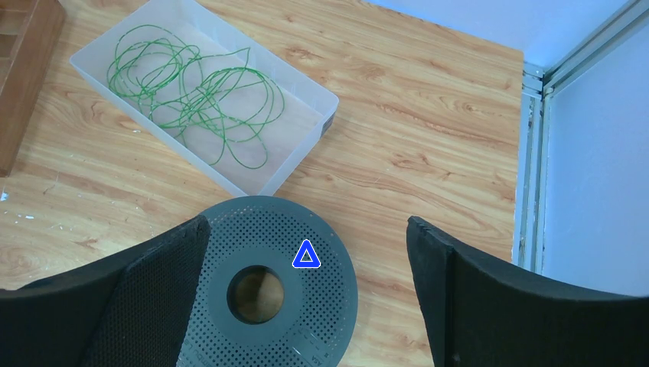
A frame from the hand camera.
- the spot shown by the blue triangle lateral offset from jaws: left 10 mm
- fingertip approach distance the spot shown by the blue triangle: 79 mm
